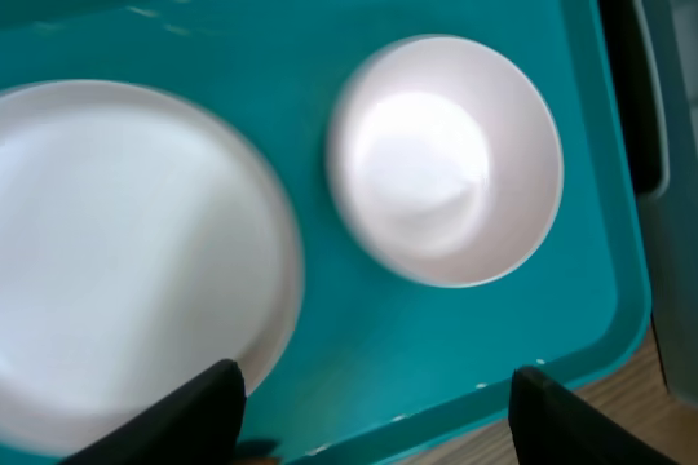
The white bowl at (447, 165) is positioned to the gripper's right.
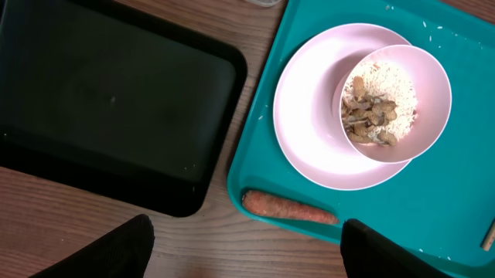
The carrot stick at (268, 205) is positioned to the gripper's right.
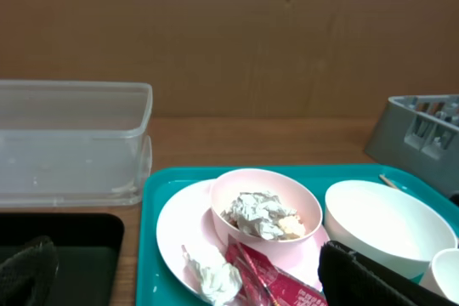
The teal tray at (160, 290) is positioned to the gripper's left.
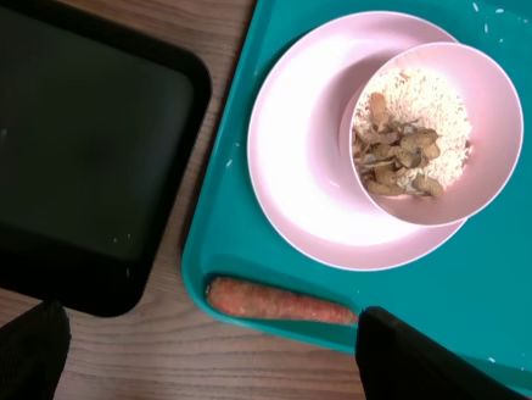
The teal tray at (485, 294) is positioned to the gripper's right.
